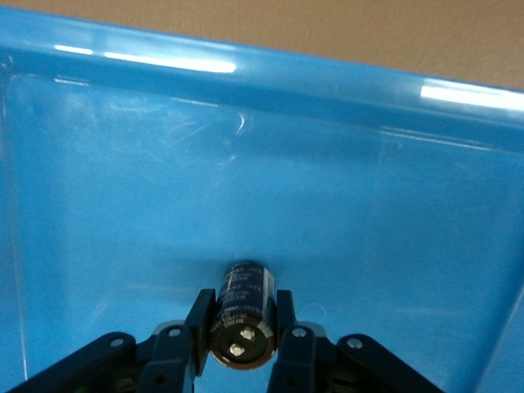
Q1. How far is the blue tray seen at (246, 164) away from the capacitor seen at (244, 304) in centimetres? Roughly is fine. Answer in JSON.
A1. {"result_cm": 7}

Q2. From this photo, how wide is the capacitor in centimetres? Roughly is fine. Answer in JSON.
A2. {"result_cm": 3}

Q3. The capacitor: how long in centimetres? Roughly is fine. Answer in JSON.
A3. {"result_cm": 5}

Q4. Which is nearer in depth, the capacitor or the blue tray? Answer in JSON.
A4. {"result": "capacitor"}

